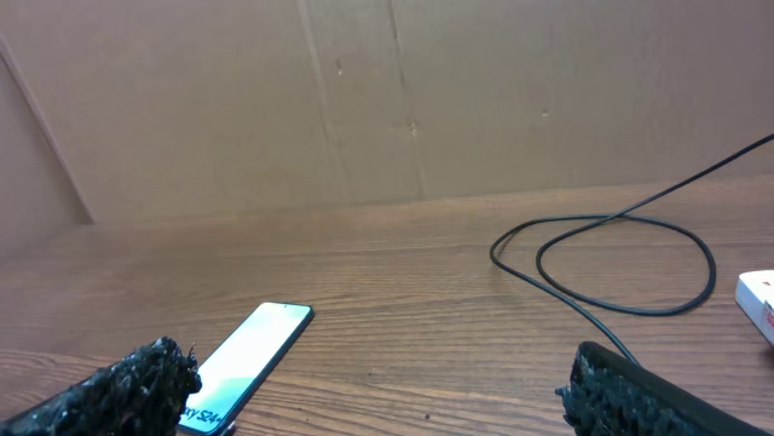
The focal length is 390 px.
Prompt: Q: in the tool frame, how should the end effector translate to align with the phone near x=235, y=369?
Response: 14.0 cm to the left / 21.0 cm down

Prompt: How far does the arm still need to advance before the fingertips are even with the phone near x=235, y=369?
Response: 19.9 cm

